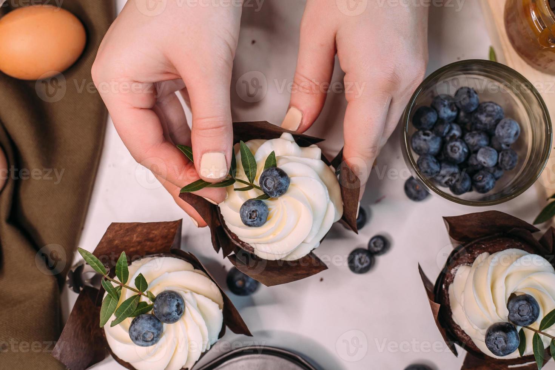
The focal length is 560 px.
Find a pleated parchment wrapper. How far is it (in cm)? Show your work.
Position in the image: (244, 249)
Edge pixels: (239, 269), (321, 139)
Size in the image = √((321 - 239)² + (269 - 139)²) = 154 px
Real size ≈ 8.8 cm
Depth = focal length · real size / size in the image = 560 · 8.8 / 154 = 32.0 cm
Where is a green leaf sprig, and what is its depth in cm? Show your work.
Position in the image: (232, 171)
Edge pixels: (181, 188), (276, 166)
Size in the image = √((276 - 181)² + (188 - 166)²) = 98 px
Real size ≈ 5.0 cm
Depth = focal length · real size / size in the image = 560 · 5.0 / 98 = 28.6 cm
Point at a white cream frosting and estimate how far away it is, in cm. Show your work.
Position in the image: (291, 207)
Edge pixels: (269, 259), (303, 148)
Size in the image = √((303 - 269)² + (259 - 148)²) = 116 px
Real size ≈ 6.3 cm
Depth = focal length · real size / size in the image = 560 · 6.3 / 116 = 30.4 cm
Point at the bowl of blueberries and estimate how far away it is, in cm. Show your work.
Position in the image: (475, 134)
Edge pixels: (408, 166), (543, 101)
Size in the image = √((543 - 408)² + (166 - 101)²) = 150 px
Real size ≈ 9.2 cm
Depth = focal length · real size / size in the image = 560 · 9.2 / 150 = 34.3 cm
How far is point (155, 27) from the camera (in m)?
0.297
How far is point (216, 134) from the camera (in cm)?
29.0
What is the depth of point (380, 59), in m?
0.313
